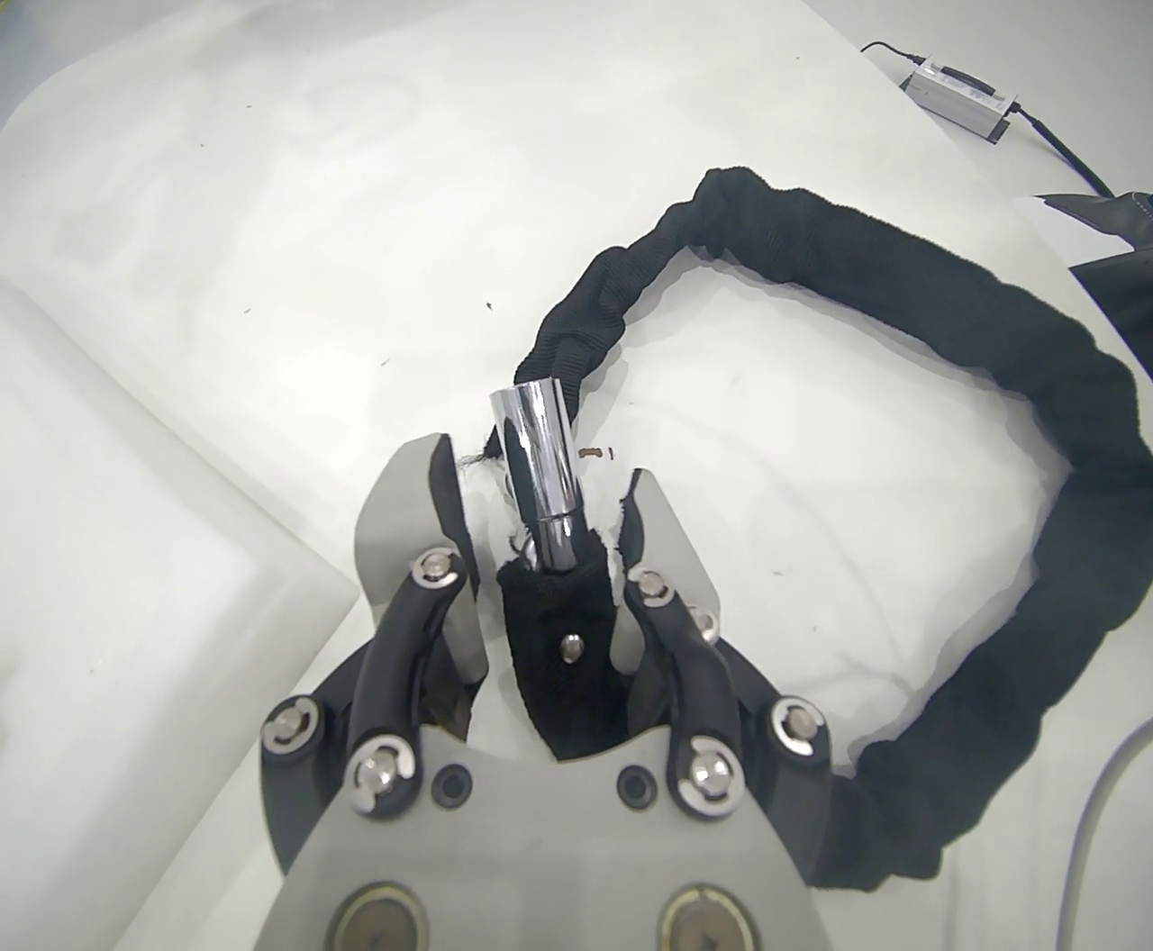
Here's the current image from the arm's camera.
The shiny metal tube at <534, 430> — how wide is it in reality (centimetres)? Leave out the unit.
1.7
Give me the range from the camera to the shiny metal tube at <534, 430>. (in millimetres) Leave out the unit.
110
